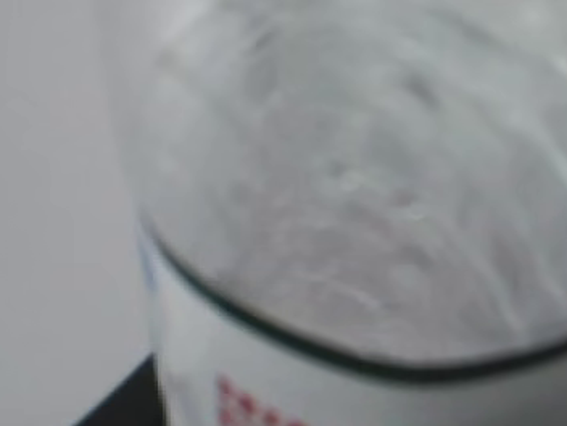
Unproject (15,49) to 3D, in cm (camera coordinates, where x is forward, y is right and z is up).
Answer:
(28.7, -9.4, 5.8)

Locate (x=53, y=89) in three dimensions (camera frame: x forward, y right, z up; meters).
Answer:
(0.292, -0.082, 0.045)

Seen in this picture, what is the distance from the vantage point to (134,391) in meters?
0.095

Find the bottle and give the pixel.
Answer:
(408, 179)

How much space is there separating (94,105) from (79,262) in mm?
57

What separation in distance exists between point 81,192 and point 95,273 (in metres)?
0.030

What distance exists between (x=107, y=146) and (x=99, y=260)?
0.042 meters

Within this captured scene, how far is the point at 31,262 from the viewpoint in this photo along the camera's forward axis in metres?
0.296

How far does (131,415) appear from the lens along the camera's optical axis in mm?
90

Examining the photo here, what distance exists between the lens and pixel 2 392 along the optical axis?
0.974 ft

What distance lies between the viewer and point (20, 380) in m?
0.299

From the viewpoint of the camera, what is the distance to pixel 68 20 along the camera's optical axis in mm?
291

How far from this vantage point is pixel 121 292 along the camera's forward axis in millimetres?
306

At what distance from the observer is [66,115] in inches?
11.58
